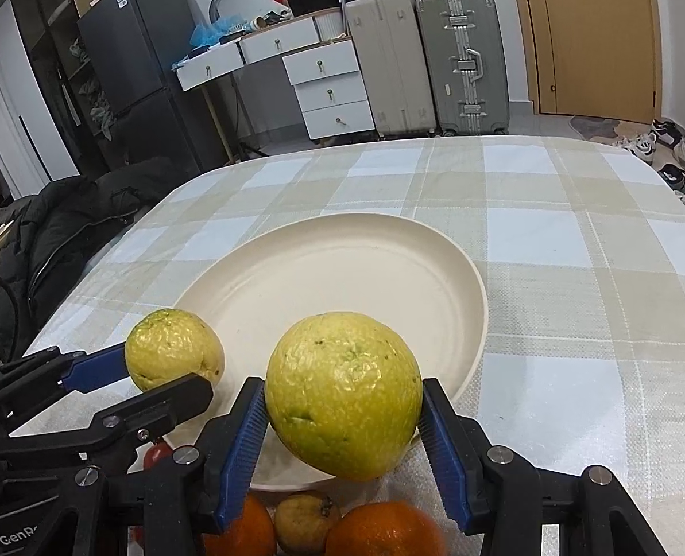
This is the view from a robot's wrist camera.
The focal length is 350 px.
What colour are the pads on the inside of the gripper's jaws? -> The pads on the gripper's jaws are blue.
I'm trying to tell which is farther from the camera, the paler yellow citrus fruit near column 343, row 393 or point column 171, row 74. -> point column 171, row 74
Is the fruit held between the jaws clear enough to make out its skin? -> Yes, it is clear enough to see the shine and small marks on its skin.
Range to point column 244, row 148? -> 9.6 ft
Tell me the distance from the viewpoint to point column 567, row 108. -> 7.0 ft
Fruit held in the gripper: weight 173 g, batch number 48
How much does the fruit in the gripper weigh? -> The fruit in the gripper weighs 173 g.
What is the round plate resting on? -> A table with a checked tablecloth
